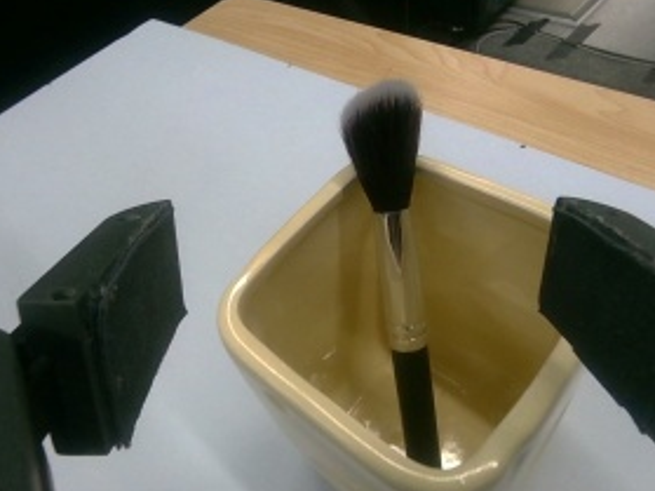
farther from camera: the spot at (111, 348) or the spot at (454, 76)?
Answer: The spot at (454, 76)
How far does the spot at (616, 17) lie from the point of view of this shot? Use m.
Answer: ~1.548 meters
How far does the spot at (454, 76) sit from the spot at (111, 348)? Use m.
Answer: ~0.380 meters
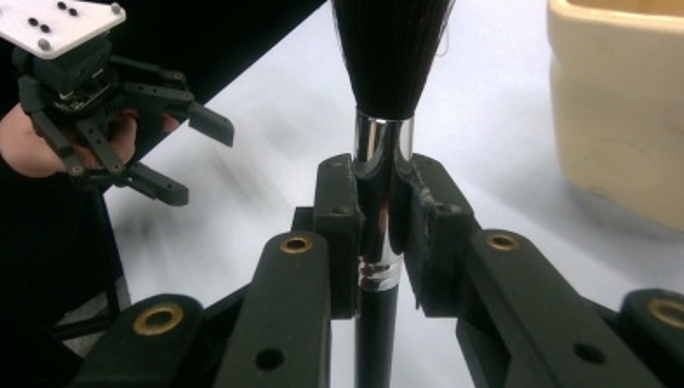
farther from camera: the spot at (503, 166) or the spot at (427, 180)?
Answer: The spot at (503, 166)
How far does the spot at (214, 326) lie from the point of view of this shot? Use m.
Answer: ~0.066 meters
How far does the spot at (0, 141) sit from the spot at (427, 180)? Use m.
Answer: ~0.339 meters
